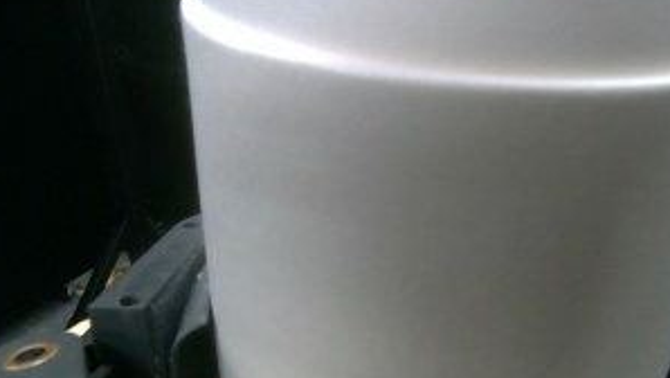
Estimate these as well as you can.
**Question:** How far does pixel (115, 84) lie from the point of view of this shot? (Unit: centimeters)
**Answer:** 134.4 centimeters.

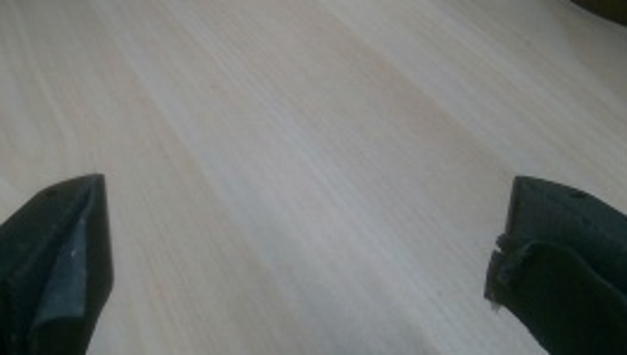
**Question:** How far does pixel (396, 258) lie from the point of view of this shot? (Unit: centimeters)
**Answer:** 15.2 centimeters.

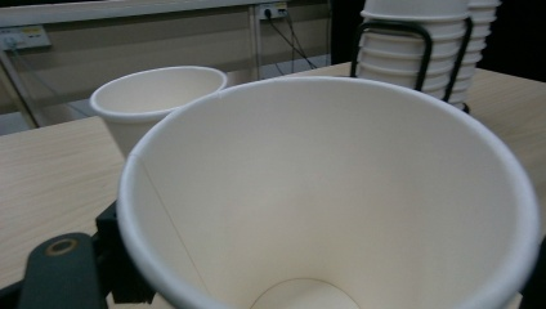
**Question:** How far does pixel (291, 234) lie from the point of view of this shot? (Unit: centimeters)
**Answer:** 13.2 centimeters.

